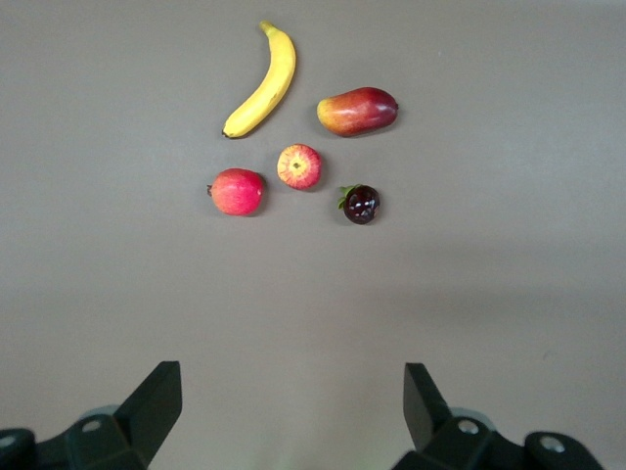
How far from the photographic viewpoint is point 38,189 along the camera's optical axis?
668mm

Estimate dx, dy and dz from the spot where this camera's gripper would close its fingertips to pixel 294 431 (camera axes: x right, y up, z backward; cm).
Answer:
(-2.8, -28.8, -52.5)

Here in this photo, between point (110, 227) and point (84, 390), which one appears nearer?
point (110, 227)

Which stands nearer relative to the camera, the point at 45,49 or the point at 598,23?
the point at 598,23

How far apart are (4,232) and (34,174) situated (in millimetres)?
124

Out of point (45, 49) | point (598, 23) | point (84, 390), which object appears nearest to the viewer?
point (598, 23)

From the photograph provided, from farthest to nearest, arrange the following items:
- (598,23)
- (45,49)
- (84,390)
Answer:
(84,390)
(45,49)
(598,23)

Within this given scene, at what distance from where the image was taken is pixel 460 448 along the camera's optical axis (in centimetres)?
9.6

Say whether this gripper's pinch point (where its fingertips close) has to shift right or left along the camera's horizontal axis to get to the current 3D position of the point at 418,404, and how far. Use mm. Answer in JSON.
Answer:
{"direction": "right", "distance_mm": 45}

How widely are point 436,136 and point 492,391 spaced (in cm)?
44.5

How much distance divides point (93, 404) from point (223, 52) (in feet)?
2.24

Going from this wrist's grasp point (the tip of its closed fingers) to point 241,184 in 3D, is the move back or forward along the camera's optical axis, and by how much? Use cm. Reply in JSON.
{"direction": "forward", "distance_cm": 41.2}

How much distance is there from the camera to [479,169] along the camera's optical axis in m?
0.61

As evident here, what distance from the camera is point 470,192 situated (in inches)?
24.23

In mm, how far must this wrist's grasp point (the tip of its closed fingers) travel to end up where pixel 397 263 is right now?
497

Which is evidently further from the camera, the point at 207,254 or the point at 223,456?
the point at 223,456

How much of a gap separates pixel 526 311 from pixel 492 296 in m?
0.06

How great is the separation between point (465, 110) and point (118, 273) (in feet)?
2.15

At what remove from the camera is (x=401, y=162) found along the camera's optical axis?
0.62 meters

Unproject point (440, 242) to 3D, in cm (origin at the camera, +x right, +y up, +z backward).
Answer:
(20.7, -0.5, -62.9)

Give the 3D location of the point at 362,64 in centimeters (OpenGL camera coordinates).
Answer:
(7.4, 28.1, -60.6)

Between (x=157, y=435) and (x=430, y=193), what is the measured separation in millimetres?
566

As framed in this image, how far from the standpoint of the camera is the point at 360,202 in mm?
582

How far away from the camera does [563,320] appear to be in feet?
2.06

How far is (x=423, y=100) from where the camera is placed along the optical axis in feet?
1.98

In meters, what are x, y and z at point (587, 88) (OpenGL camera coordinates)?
(0.421, 0.234, -0.584)

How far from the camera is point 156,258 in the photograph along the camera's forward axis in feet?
2.19
